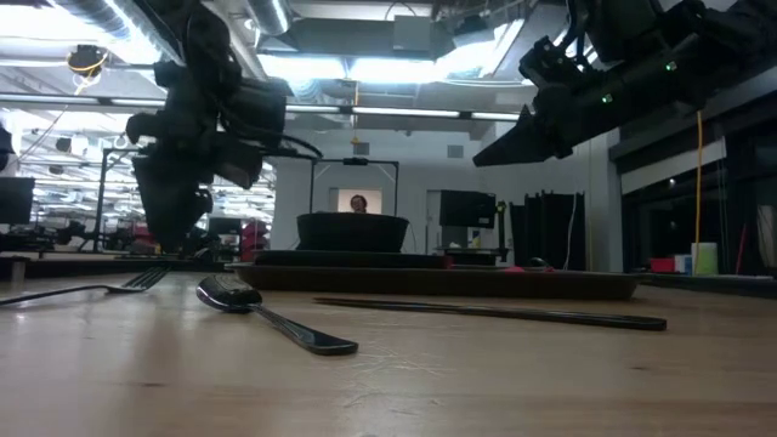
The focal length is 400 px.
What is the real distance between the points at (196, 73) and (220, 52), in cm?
3.7
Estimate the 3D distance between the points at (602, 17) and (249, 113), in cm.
38.8
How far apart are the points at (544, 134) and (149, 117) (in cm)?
36.6
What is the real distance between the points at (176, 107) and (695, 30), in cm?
51.5
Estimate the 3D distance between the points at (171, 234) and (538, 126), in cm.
39.8
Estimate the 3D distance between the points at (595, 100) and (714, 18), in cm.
11.3
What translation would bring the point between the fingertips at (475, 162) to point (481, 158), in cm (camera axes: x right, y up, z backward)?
0.5, 0.3, 0.9
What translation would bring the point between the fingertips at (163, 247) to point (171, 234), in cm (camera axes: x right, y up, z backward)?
-0.6, 1.1, -2.6
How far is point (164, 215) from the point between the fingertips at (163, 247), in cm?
3.8
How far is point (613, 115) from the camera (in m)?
0.382
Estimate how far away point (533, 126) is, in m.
0.391
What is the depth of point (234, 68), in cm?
45.4
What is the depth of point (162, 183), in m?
0.390
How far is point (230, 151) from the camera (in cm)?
43.5
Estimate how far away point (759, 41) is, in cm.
35.0
